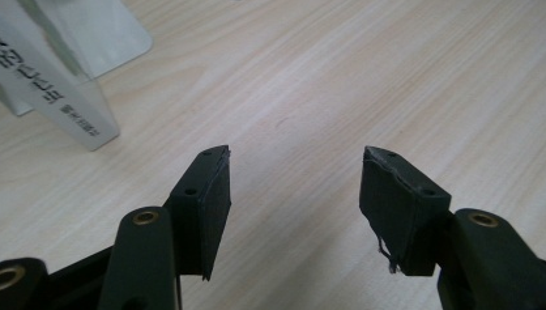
Operator: i need the depth for the surface at <370, 204>
In centimeters, please.
Robot: 9.3 centimeters
Operator: Estimate the real-world distance between the surface at <384, 66> and the surface at <332, 137>. In centimeters, please.
Robot: 6.1 centimeters
Operator: What's the z-distance of the surface at <332, 137> from the camera, in centimeters?
Robot: 14.4 centimeters
Operator: Find the distance between the surface at <426, 18> and the camera. In centimeters, please.
Robot: 18.5 centimeters
Operator: So which is further, the surface at <384, 66> or the surface at <76, 88>?
Robot: the surface at <384, 66>
Operator: So how far is the surface at <502, 123> from the surface at <328, 177>, in centimeters?
Robot: 9.9 centimeters
